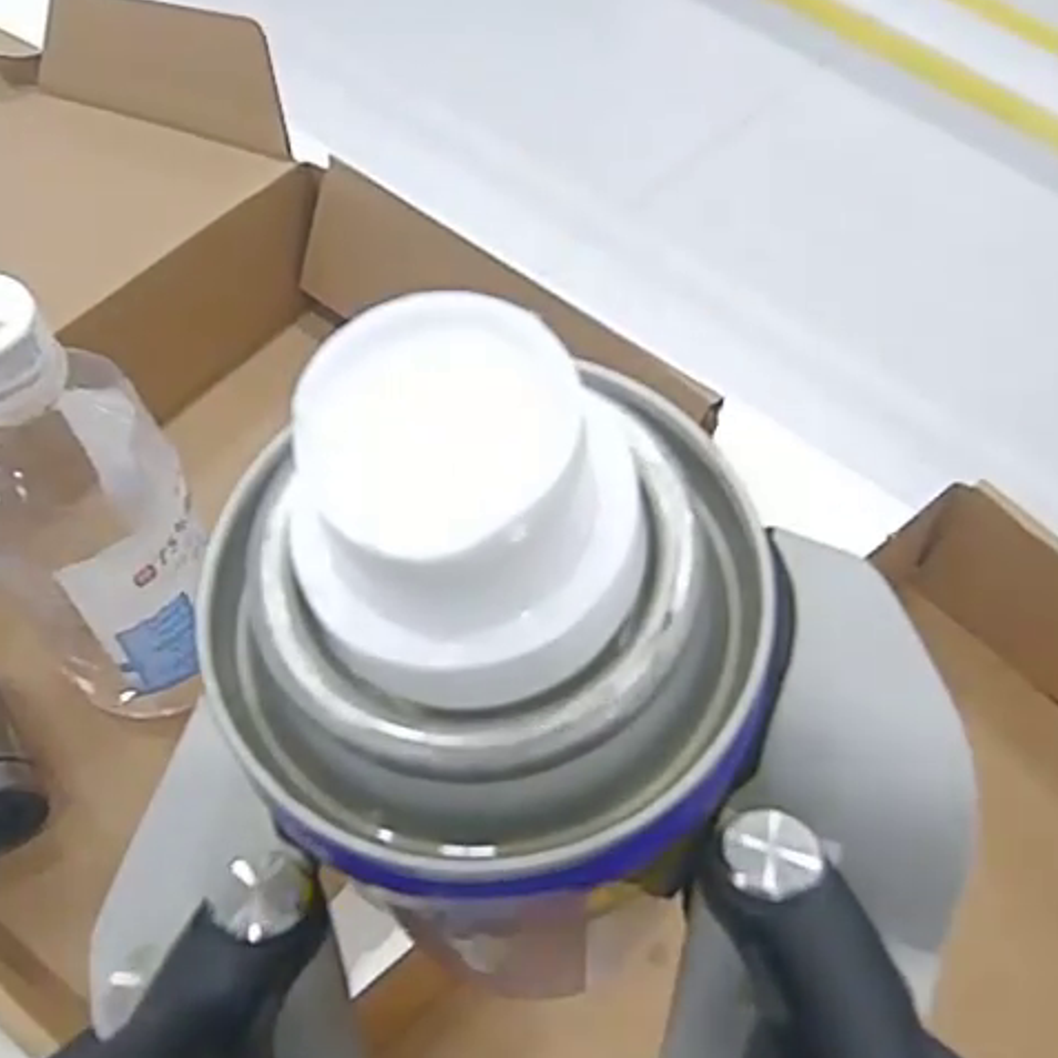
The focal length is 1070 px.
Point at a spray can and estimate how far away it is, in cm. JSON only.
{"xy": [480, 593], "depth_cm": 6.5}
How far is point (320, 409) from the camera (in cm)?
6.5
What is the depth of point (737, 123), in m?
1.831
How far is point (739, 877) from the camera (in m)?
0.085
